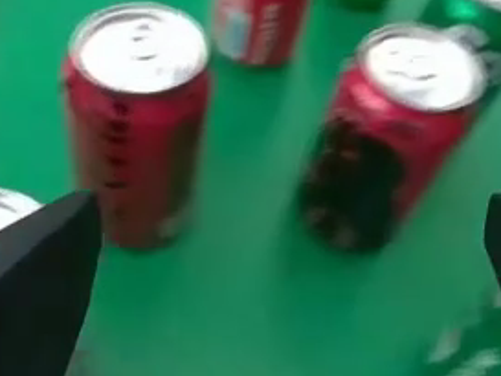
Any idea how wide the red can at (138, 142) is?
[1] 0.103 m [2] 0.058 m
2
